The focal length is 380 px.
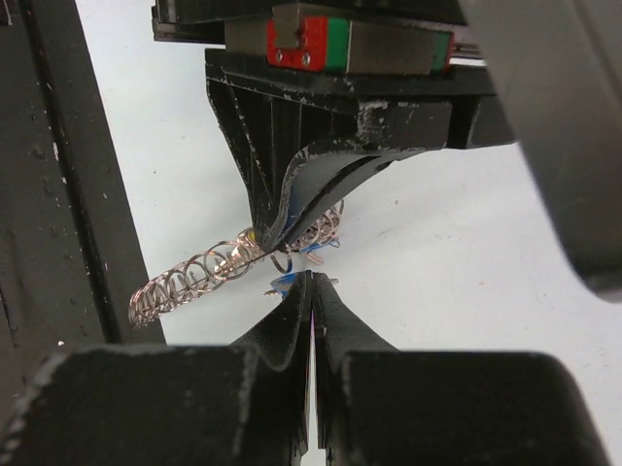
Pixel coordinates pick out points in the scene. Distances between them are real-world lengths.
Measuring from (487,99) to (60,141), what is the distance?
0.339m

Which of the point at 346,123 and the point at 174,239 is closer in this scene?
the point at 346,123

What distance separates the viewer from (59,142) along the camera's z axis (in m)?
0.312

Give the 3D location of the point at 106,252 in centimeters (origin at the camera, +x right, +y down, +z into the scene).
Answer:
(-17.4, 1.5, 31.4)

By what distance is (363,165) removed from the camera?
123mm

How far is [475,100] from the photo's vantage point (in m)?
0.094

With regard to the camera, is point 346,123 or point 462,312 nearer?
point 346,123

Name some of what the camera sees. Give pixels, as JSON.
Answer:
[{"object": "ring", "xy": [190, 277]}, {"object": "blue tag", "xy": [282, 282]}]

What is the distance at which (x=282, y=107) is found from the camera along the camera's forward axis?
114 millimetres

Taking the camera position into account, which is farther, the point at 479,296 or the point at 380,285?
the point at 479,296

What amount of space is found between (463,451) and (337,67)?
0.069 m

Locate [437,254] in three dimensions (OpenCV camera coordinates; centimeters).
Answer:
(13.2, 2.1, 40.9)

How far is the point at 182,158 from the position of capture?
1.112 ft

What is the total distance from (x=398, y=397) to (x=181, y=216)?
32.8cm

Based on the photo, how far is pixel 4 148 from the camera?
0.296m

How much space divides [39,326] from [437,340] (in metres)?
0.360

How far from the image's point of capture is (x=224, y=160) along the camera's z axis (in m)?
0.350

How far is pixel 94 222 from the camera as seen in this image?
0.314m
